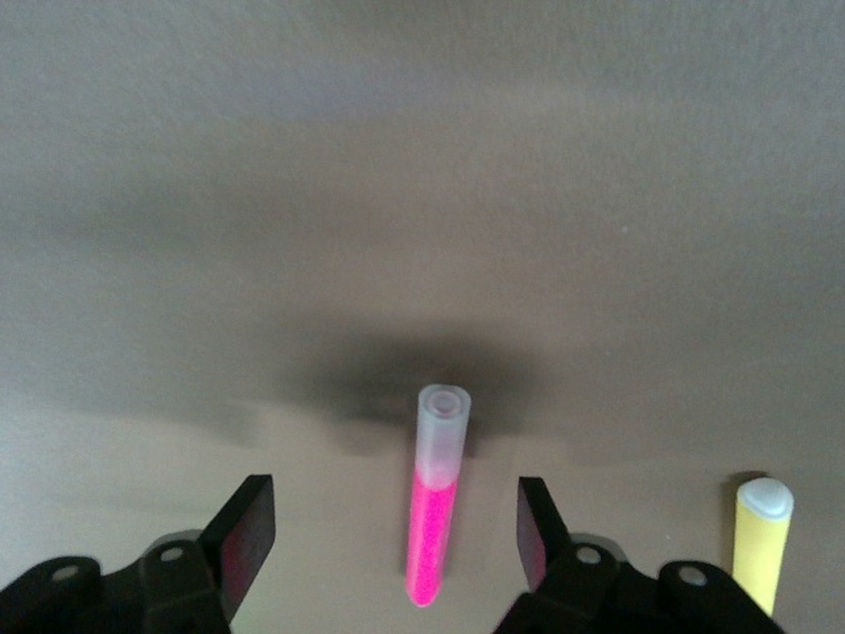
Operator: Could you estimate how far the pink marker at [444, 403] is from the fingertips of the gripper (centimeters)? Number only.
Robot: 4.3
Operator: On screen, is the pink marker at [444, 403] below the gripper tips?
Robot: no
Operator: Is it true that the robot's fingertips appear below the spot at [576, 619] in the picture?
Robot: no
